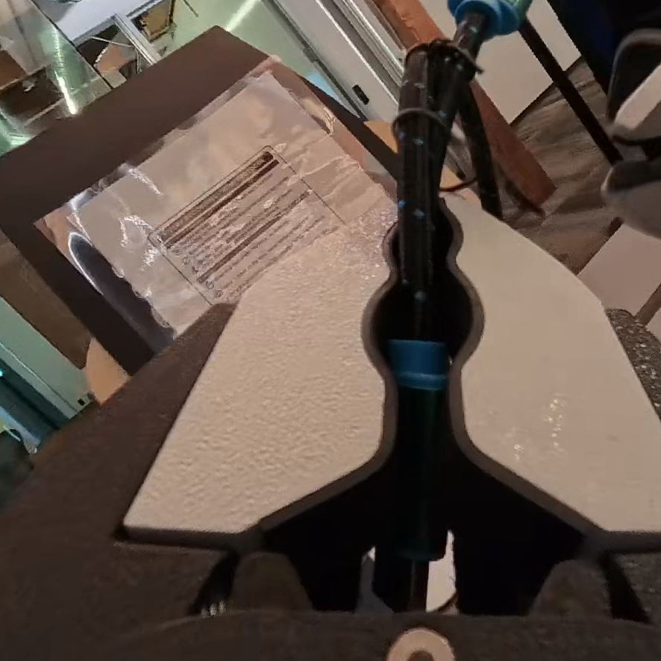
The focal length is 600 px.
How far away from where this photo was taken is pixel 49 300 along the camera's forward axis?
297.9 cm

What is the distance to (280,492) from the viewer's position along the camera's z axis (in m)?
0.072

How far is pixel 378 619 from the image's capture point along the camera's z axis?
5.7 centimetres

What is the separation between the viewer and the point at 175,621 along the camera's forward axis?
63mm

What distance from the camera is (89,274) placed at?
0.500 metres

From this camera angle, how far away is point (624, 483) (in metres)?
0.067

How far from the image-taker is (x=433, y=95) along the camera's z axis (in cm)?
11.4

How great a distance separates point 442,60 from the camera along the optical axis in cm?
11.9

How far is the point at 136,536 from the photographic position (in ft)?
0.232
